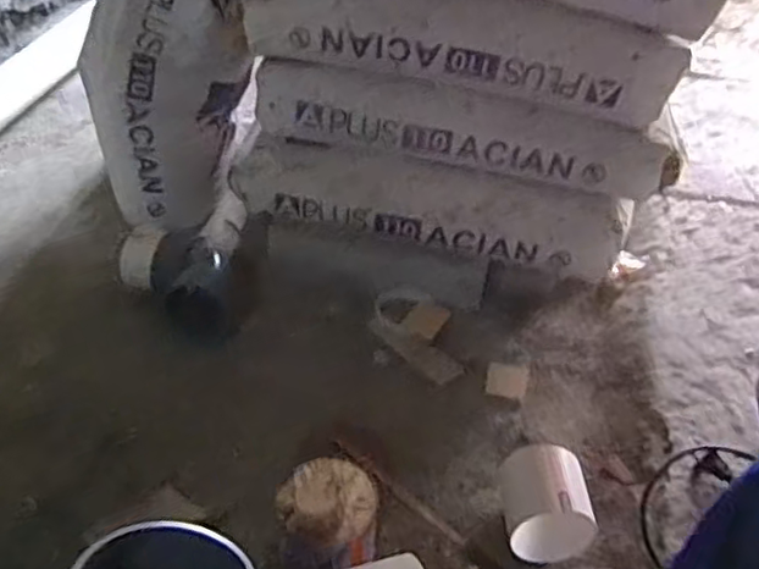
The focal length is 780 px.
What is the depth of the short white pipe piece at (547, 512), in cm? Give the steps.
Endpoints: (547, 443), (547, 565)
Real size: about 12.9 cm
Apparent size = 565 - 443 = 122 px
Distance = focal length * real size / apparent size = 780 * 12.9 / 122 = 82.5 cm
